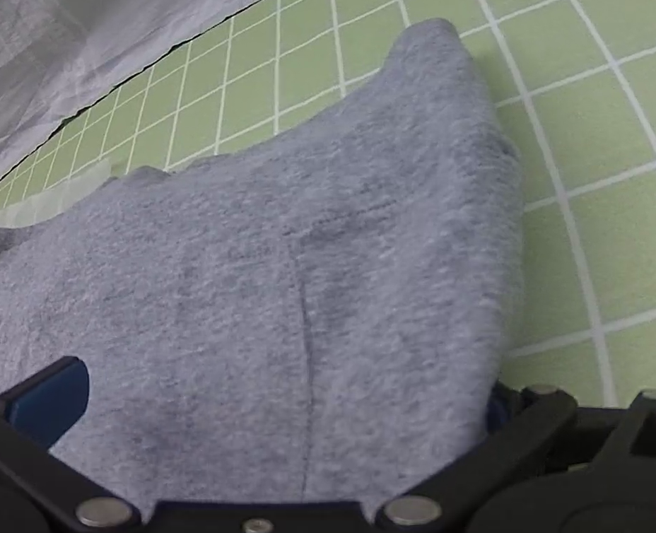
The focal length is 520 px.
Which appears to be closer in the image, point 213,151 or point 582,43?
point 582,43

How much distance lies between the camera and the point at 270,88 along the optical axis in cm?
27.1

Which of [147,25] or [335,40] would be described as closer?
[335,40]

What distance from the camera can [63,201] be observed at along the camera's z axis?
34.7cm

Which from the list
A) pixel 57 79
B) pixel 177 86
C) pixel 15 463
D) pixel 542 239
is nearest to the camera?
pixel 15 463

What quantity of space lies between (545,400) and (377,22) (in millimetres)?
217

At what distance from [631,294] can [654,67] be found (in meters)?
0.089

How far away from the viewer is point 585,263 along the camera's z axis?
151 millimetres

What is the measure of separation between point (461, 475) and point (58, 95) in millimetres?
474

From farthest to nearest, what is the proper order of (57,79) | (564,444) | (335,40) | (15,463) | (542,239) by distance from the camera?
(57,79) → (335,40) → (542,239) → (564,444) → (15,463)

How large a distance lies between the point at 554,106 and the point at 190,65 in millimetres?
249

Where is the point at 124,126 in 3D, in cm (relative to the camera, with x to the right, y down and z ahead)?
(-14.3, -9.9, 34.4)

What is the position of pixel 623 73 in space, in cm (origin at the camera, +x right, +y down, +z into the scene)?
(11.4, -6.9, 16.6)

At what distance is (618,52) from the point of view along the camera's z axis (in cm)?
16.9

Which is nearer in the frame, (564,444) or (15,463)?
(15,463)

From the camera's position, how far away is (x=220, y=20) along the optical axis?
0.335m

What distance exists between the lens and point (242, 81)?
0.288 metres

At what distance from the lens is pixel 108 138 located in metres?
0.351

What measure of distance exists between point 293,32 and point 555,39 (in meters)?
0.156

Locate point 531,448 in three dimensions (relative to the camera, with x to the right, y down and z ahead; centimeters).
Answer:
(3.2, 2.8, 7.4)

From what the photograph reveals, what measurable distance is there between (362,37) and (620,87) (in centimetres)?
13.4

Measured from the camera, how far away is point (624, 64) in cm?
16.6

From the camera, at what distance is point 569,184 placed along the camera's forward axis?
0.164 metres
